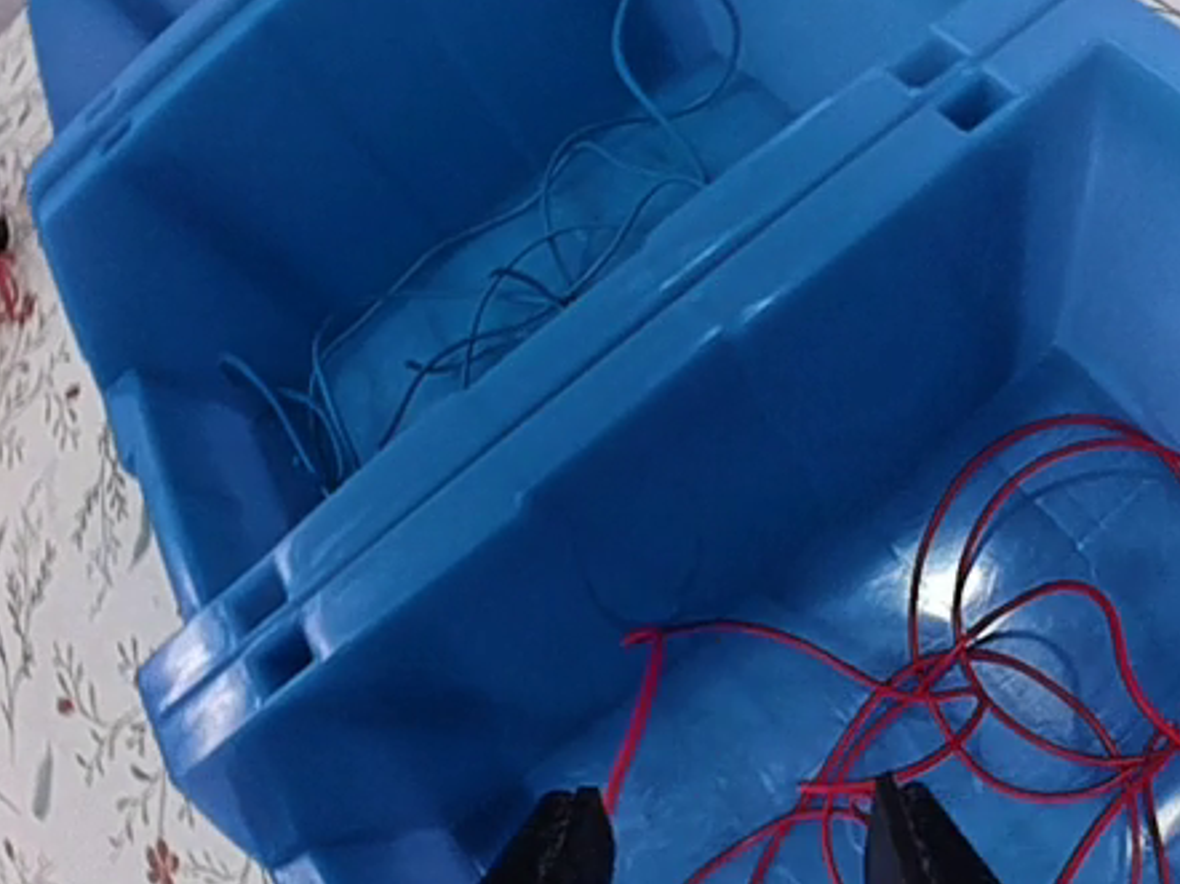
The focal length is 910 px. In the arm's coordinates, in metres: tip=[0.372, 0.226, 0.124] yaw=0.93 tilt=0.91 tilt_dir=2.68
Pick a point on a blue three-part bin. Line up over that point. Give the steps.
Blue three-part bin: at (575, 185)
Where the gripper would land: (842, 791)
Offset right in the picture ≈ -0.072 m
Offset up in the picture ≈ 0.181 m
Picture right, in the arm's axes = (cos(yaw), sin(yaw)) = (cos(0.93), sin(0.93)) = (0.598, 0.802)
Picture up, in the arm's axes = (-sin(yaw), cos(yaw)) = (-0.802, 0.598)
Move = offset right * picture right + offset up * picture up = -0.072 * (0.598, 0.802) + 0.181 * (-0.802, 0.598) = (-0.188, 0.050) m
Goal = tip + move = (0.372, 0.226) + (-0.188, 0.050) = (0.184, 0.276) m
Distance to move = sqrt((-0.188)^2 + 0.050^2) = 0.195 m
Lined up to begin with (within 0.02 m)? 0.195 >= 0.02, so no
